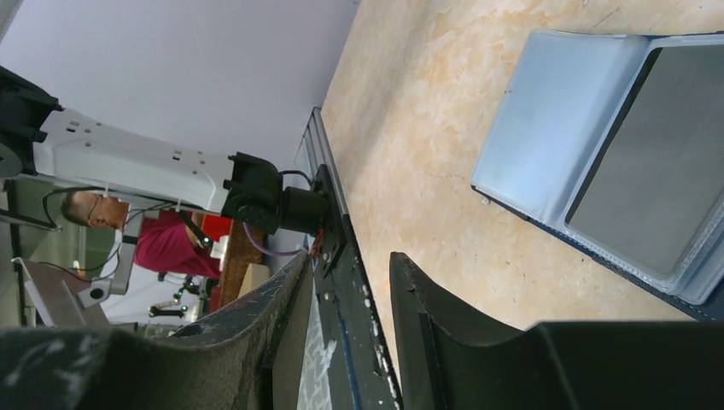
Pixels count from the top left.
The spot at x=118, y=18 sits 60.4 cm from the camera.
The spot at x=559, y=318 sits 18.7 cm from the camera.
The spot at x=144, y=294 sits 282.4 cm from the camera.
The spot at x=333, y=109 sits 65.2 cm from the camera.
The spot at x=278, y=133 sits 78.7 cm from the camera.
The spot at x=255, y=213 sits 47.2 cm from the camera.
